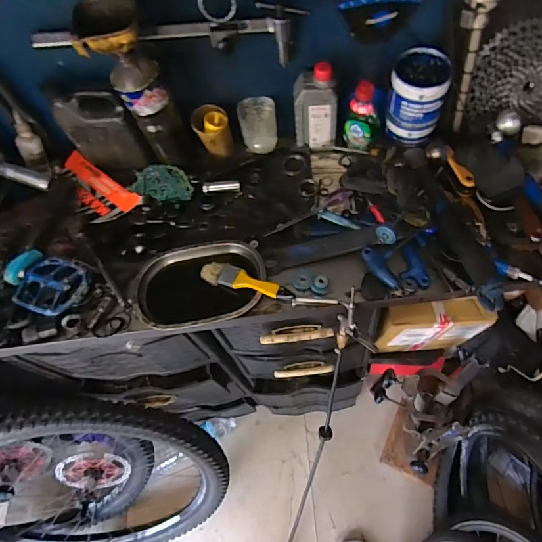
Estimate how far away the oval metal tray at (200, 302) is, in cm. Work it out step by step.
Edges: (134, 298), (266, 271)
Actual size across the line of sight ≈ 23.0 cm
Size in the image = sqrt((266 - 134)^2 + (298 - 271)^2) = 135 px
Focal length ≈ 400 px
Depth = focal length * actual size / size in the image = 400 * 23.0 / 135 = 68.1 cm
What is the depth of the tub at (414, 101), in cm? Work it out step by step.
Edges: (425, 46), (411, 145)
Actual size across the line of sight ≈ 18.7 cm
Size in the image = sqrt((425 - 411)^2 + (145 - 46)^2) = 100 px
Depth = focal length * actual size / size in the image = 400 * 18.7 / 100 = 74.8 cm
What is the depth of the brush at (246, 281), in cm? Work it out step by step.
Edges: (200, 275), (294, 295)
Actual size across the line of sight ≈ 16.2 cm
Size in the image = sqrt((294 - 200)^2 + (295 - 275)^2) = 96 px
Depth = focal length * actual size / size in the image = 400 * 16.2 / 96 = 67.5 cm
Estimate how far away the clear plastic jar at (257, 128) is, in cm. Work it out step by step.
Edges: (258, 96), (258, 154)
Actual size across the line of sight ≈ 12.0 cm
Size in the image = 154 - 96 = 58 px
Depth = focal length * actual size / size in the image = 400 * 12.0 / 58 = 82.8 cm
